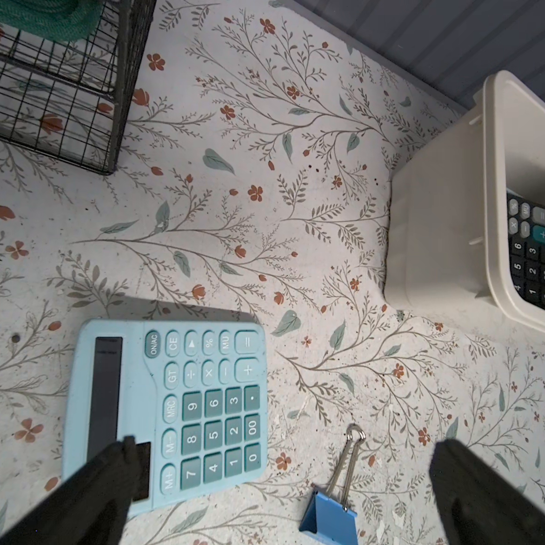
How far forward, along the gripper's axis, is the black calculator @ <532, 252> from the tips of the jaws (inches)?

9.3

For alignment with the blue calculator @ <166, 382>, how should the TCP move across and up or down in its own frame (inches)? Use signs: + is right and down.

[-3.2, 3.0]

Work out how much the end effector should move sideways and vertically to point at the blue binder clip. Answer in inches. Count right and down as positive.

[1.6, 8.2]

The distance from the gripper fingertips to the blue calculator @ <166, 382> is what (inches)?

6.1

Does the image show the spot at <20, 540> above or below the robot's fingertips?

below

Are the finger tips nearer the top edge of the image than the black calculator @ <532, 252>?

no

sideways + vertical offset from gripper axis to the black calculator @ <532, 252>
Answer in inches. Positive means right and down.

[10.3, 1.4]

